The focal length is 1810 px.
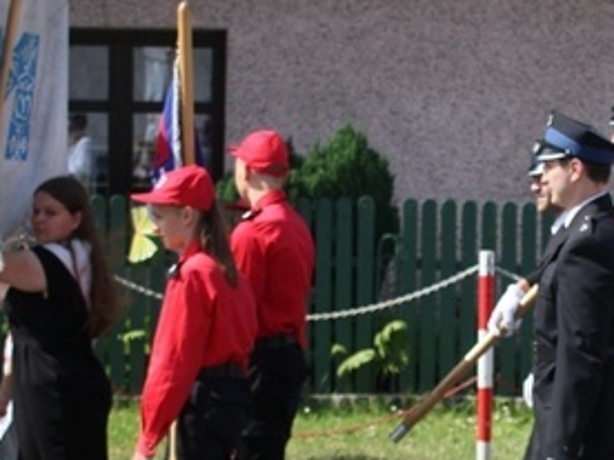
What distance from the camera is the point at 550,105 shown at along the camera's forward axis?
1339 centimetres

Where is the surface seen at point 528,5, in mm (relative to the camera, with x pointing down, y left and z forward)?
(-1671, -1643, 13372)

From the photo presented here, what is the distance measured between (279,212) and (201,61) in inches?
278

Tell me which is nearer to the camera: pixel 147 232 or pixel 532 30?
pixel 147 232

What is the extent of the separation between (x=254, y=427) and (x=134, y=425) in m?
3.99

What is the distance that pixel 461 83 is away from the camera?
13.5 m

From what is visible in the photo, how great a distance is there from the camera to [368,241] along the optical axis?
11912 millimetres

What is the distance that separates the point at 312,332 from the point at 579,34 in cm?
324

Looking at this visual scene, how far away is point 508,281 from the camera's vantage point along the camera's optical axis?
11784 millimetres

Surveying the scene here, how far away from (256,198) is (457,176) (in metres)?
6.83

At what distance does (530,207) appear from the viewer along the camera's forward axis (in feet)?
39.4

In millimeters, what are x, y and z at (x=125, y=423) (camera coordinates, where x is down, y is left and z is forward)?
(1134, 1057, 10684)

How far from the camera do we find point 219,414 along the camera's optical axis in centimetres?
592

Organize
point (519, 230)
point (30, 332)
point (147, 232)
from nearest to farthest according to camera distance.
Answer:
point (30, 332) → point (147, 232) → point (519, 230)

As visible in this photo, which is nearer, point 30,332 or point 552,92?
point 30,332

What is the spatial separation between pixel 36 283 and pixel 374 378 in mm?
5716

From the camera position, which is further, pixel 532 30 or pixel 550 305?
pixel 532 30

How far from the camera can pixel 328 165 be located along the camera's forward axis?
40.4 feet

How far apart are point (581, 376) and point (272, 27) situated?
8.40 metres

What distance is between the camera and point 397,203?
44.1 ft

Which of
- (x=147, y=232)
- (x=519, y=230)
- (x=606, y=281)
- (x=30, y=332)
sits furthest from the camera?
(x=519, y=230)

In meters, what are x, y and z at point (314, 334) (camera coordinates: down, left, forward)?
(0.69, -0.05, 11.94)

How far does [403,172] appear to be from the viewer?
13.6 m
